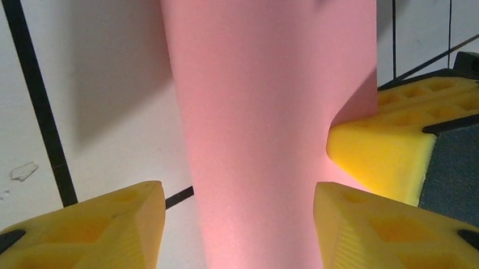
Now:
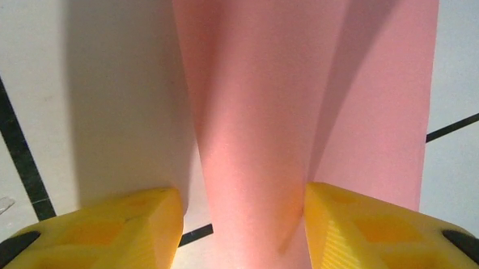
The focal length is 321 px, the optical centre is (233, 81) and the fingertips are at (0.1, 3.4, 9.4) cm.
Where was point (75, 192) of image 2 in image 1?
[89, 160]
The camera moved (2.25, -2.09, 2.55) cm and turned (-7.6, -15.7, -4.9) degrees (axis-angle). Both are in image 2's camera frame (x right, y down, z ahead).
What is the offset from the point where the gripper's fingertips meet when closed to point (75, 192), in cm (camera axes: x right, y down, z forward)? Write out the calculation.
Same point in image 1: (89, 160)
Lens distortion: small
With the camera's turn undone = (89, 160) rotated by (7.6, 15.7, 4.9) degrees = (183, 104)
Shift in x = 183 - 75 = 108 px
Pixels from centre = 183 - 233 = -50 px
Depth = (focal length * move right - pixels from centre * move ahead) / shift = (321 * 2.25 - (-50) * 2.55) / 108 = (722.25 - (-127.5)) / 108 = 849.75 / 108 = 7.9 cm
Right of the camera = (x - centre x) * depth / focal length = (75 - 233) * 7.9 / 321 = -3.9 cm
Down from the camera = (y - centre y) * depth / focal length = (192 - 81) * 7.9 / 321 = 2.7 cm
From the fingertips = (right, down, depth) - fingertips = (-3.9, 2.7, 7.9) - (0.1, 3.4, 9.4) = (-4.0, -0.7, -1.5) cm
Would the fingertips close on that exact spot? maybe
